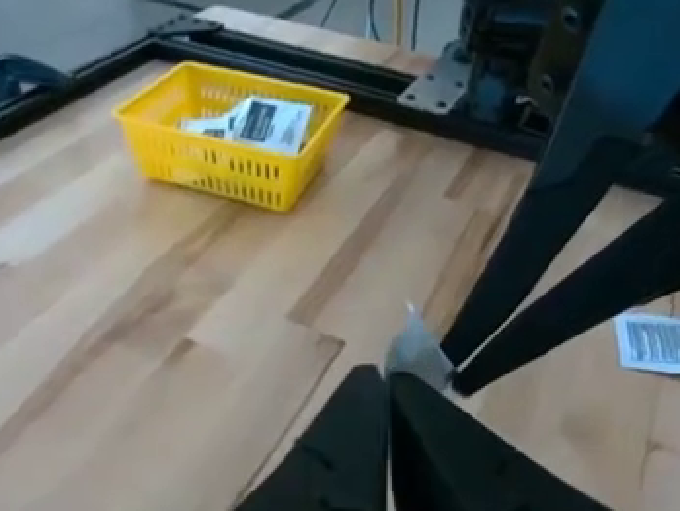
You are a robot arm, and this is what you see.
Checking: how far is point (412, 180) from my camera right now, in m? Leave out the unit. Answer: 0.530
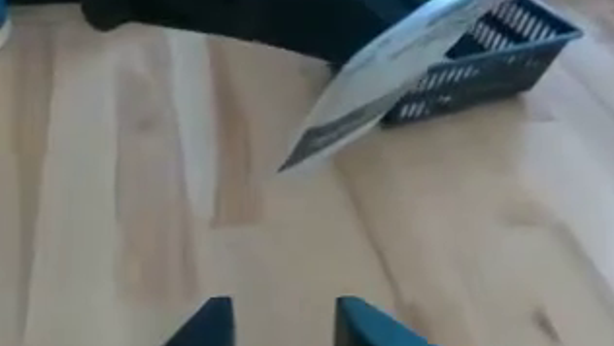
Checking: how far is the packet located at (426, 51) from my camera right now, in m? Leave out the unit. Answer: 0.116
